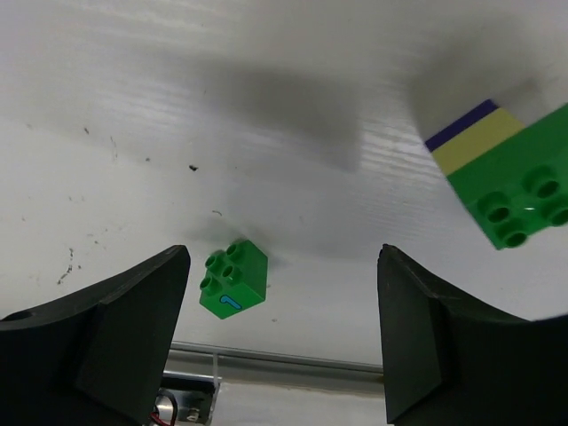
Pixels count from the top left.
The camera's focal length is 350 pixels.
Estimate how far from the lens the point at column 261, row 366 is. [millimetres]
293 mm.
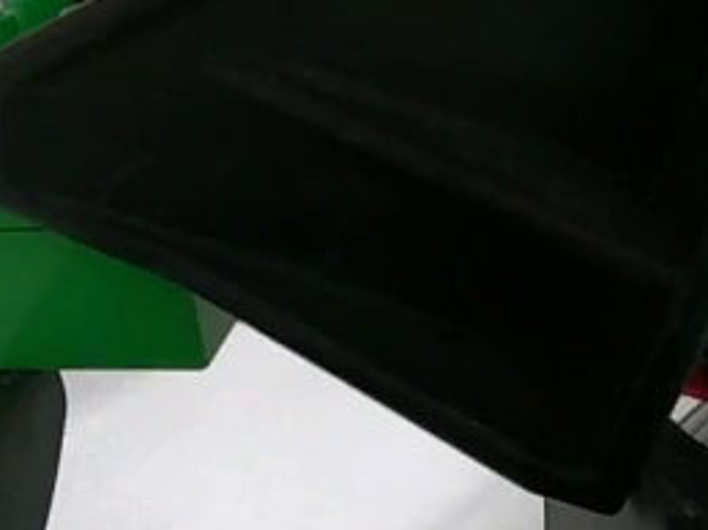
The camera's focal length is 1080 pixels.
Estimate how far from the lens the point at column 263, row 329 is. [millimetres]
108 mm.
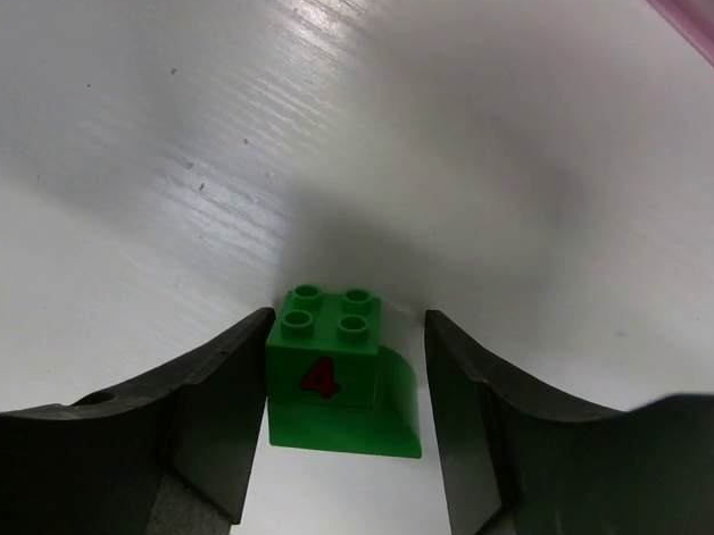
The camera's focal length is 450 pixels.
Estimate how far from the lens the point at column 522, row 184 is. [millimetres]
129 mm.
